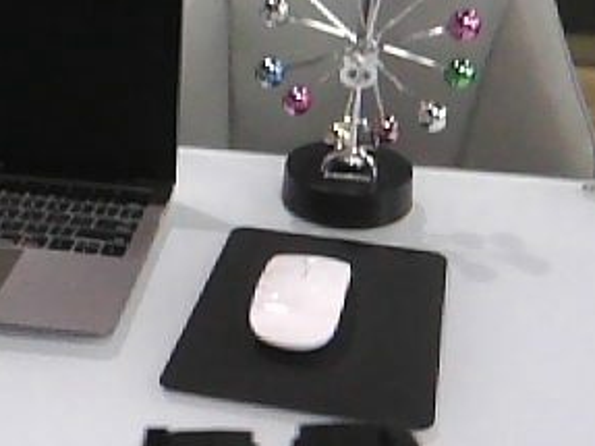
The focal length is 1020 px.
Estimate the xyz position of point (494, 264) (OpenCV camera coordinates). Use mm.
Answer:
(144, 30, 756)

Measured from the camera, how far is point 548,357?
660 mm

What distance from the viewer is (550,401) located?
2.033 feet

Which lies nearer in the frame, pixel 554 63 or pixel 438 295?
pixel 438 295

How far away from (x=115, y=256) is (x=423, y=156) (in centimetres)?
41.9

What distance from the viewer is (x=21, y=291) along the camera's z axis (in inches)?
26.32

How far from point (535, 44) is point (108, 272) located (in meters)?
0.489

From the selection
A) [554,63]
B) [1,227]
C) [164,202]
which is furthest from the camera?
[554,63]

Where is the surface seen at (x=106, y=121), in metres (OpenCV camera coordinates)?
(-0.151, -0.080, 0.800)

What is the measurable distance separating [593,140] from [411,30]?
215 millimetres

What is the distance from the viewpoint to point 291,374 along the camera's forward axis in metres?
0.620

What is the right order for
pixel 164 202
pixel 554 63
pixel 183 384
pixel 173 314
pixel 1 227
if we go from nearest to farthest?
pixel 183 384 → pixel 173 314 → pixel 1 227 → pixel 164 202 → pixel 554 63

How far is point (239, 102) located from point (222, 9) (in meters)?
0.097

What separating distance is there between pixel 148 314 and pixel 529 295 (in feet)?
0.873

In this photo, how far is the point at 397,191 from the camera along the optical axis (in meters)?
0.793

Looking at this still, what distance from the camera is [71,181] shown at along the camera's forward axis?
2.653 ft

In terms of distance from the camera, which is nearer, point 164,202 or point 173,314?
point 173,314

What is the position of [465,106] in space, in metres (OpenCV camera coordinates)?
(0.166, -0.115, 1.018)

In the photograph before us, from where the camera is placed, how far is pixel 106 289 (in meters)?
0.676

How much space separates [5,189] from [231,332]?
0.247 metres

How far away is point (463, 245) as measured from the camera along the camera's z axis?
77.8 centimetres

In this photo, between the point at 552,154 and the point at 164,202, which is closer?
the point at 164,202

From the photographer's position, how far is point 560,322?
69.4cm
